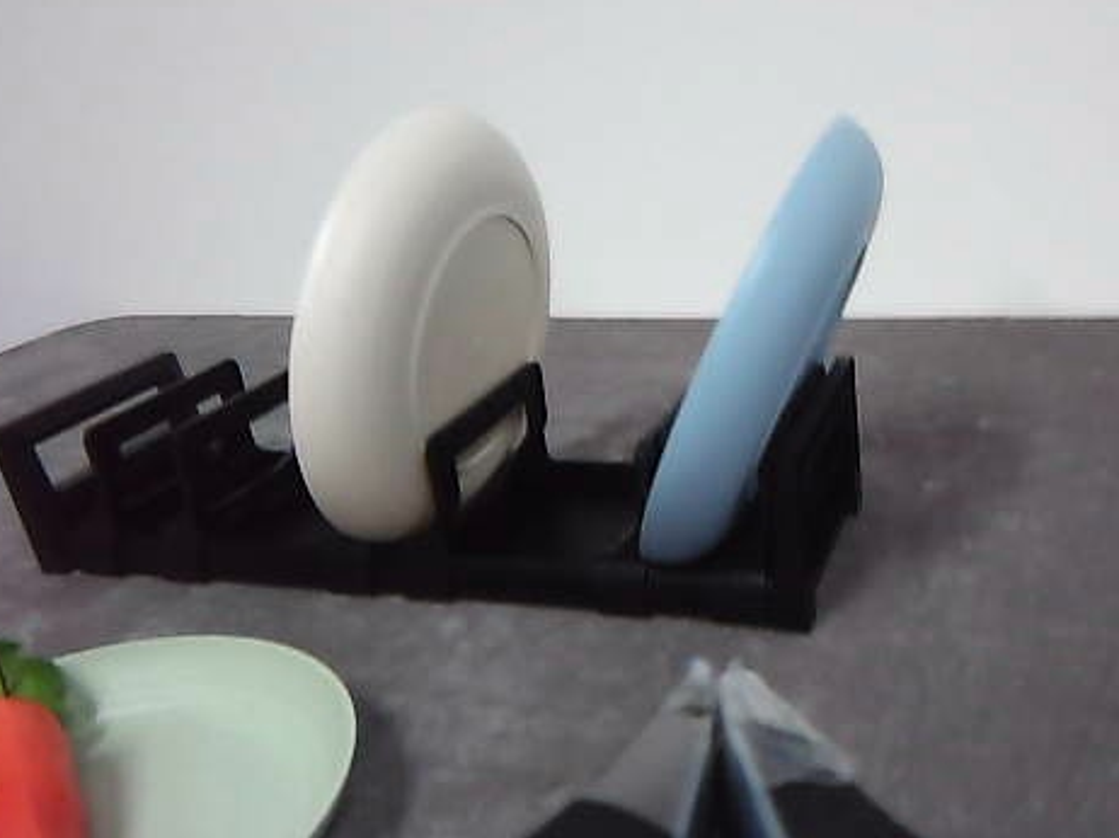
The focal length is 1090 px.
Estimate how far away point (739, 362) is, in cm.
37.3
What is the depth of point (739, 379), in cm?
37.6
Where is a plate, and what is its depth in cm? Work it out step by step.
Position in the image: (422, 308)
Edge pixels: (363, 539), (476, 116)
Span in pixels = sqrt((476 - 363)**2 + (539 - 116)**2) = 438 px
Real span ~ 18.3 cm
Depth = focal length * real span / span in pixels = 1090 * 18.3 / 438 = 45.5 cm
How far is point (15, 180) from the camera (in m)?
0.951
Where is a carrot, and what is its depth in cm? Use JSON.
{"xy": [3, 759], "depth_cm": 35.3}
